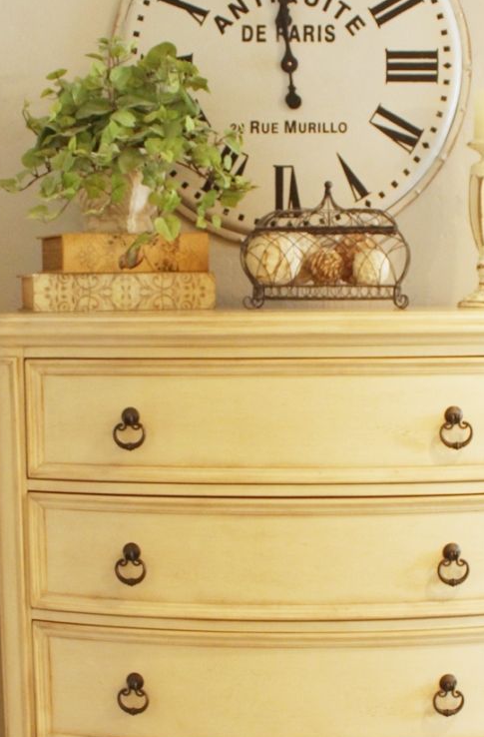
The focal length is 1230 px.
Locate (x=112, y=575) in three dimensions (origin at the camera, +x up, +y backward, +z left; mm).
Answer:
(-346, -2041, 217)

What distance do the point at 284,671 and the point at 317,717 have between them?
97mm

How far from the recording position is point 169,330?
6.47 feet

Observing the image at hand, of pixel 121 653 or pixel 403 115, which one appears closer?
pixel 121 653

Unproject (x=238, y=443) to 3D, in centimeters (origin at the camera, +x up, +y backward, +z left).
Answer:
(-12, -198, 1)

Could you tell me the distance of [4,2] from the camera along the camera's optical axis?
2.49 m

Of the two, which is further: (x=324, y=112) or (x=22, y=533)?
(x=324, y=112)

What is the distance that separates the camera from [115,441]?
2.02m

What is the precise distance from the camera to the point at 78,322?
2000 mm

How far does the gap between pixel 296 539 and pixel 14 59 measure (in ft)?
3.75

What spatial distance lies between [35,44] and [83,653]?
1192mm

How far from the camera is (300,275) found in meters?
2.22

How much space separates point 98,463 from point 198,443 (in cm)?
17

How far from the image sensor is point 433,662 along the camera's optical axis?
2.00 m

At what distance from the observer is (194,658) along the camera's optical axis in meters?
2.01

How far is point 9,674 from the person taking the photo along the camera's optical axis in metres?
2.09

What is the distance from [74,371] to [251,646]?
0.54 meters

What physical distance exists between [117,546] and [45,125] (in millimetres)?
739

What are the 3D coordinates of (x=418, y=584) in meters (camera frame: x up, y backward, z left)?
(-0.35, -2.00, -0.29)

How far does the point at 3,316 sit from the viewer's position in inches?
79.5

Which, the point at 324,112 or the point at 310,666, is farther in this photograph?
the point at 324,112
